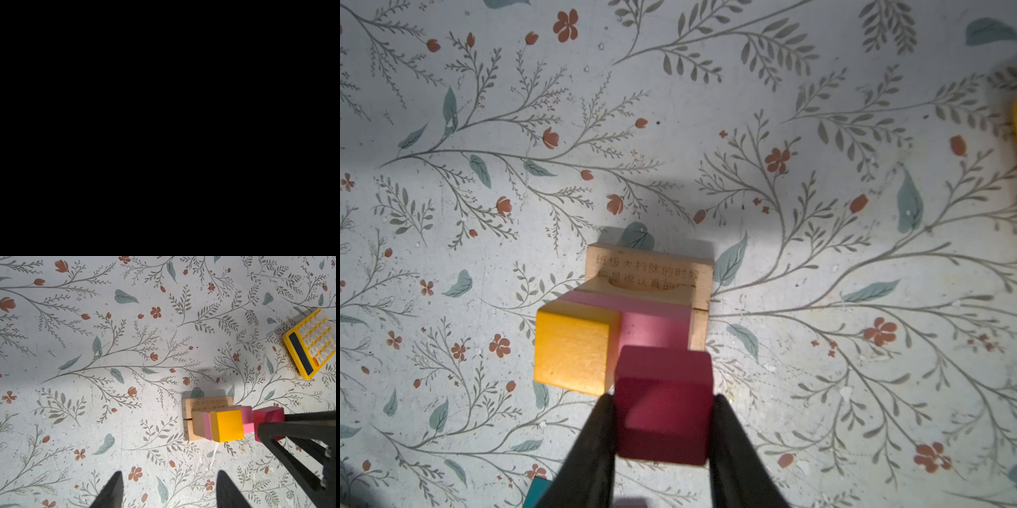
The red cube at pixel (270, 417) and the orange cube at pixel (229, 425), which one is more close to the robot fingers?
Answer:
the orange cube
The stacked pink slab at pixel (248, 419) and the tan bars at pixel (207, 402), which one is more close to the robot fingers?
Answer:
the stacked pink slab
